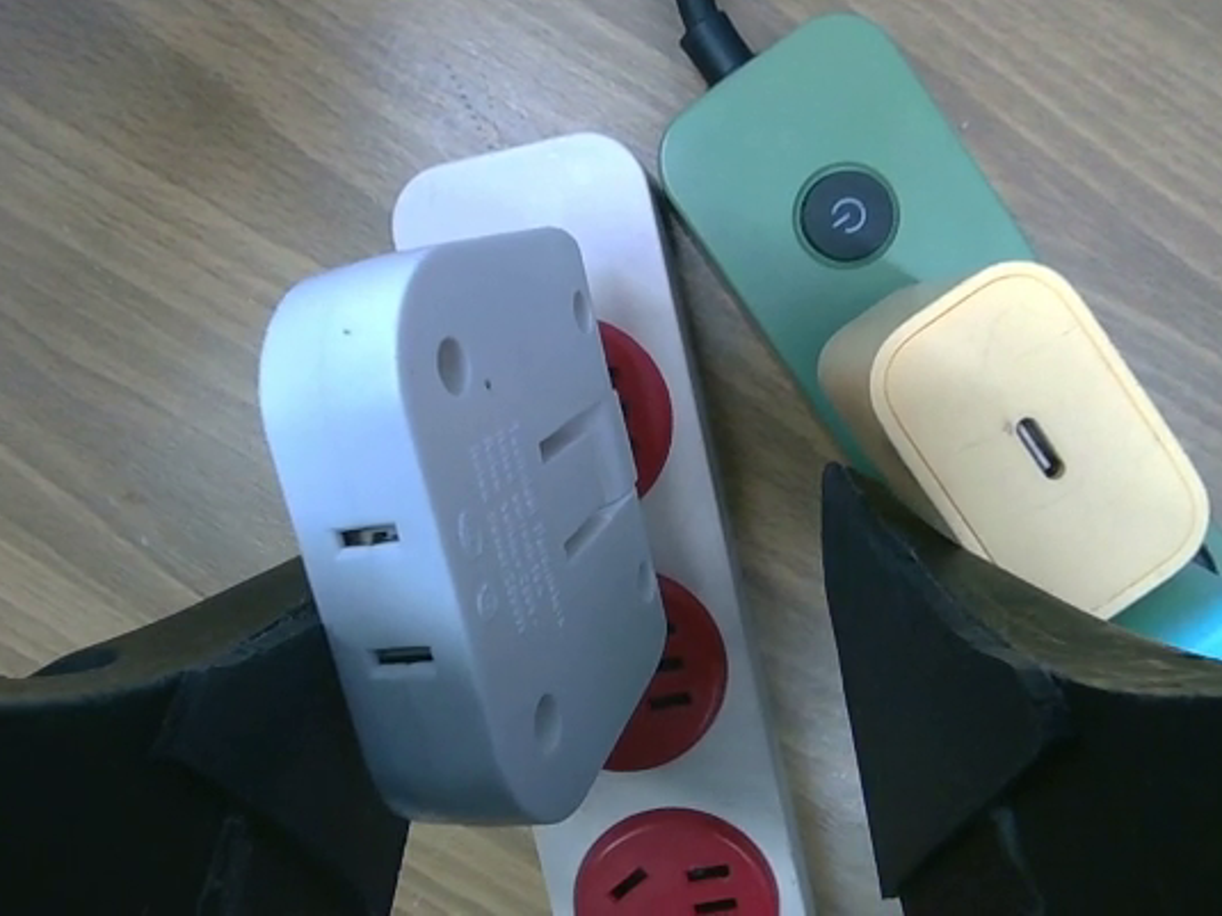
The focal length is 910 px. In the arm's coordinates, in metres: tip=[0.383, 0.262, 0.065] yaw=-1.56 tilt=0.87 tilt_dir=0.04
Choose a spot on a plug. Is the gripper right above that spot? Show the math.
Plug: at (444, 419)
Where the gripper would land: (642, 490)
Gap right in the image ≈ -0.015 m
Gap up in the image ≈ 0.016 m
Image right, in the arm's axes = (cos(yaw), sin(yaw)) = (cos(-1.56), sin(-1.56)) = (0.011, -1.000)
Image up, in the arm's axes = (-sin(yaw), cos(yaw)) = (1.000, 0.011)
Move = gap right × image right + gap up × image up = -0.015 × (0.011, -1.000) + 0.016 × (1.000, 0.011) = (0.016, 0.015) m
Goal = tip + move = (0.383, 0.262) + (0.016, 0.015) = (0.399, 0.277) m
Length of the move = √(0.016² + 0.015²) = 0.022 m
Lined up (within 0.02 m)? 0.022 ≥ 0.02, so no
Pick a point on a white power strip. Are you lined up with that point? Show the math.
White power strip: at (574, 183)
Where the gripper would land: (642, 490)
Gap right in the image ≈ -0.010 m
Gap up in the image ≈ 0.052 m
Image right, in the arm's axes = (cos(yaw), sin(yaw)) = (cos(-1.56), sin(-1.56)) = (0.011, -1.000)
Image up, in the arm's axes = (-sin(yaw), cos(yaw)) = (1.000, 0.011)
Move = gap right × image right + gap up × image up = -0.010 × (0.011, -1.000) + 0.052 × (1.000, 0.011) = (0.052, 0.011) m
Goal = tip + move = (0.383, 0.262) + (0.052, 0.011) = (0.435, 0.273) m
Length of the move = √(0.052² + 0.011²) = 0.053 m
Lined up (within 0.02 m)? 0.053 ≥ 0.02, so no
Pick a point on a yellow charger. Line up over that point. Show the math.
Yellow charger: at (985, 391)
Where the gripper would land: (642, 490)
Gap right in the image ≈ 0.044 m
Gap up in the image ≈ 0.018 m
Image right, in the arm's axes = (cos(yaw), sin(yaw)) = (cos(-1.56), sin(-1.56)) = (0.011, -1.000)
Image up, in the arm's axes = (-sin(yaw), cos(yaw)) = (1.000, 0.011)
Move = gap right × image right + gap up × image up = 0.044 × (0.011, -1.000) + 0.018 × (1.000, 0.011) = (0.018, -0.044) m
Goal = tip + move = (0.383, 0.262) + (0.018, -0.044) = (0.401, 0.218) m
Length of the move = √(0.018² + (-0.044)²) = 0.048 m
Lined up before the move (within 0.02 m)? 0.048 ≥ 0.02, so no
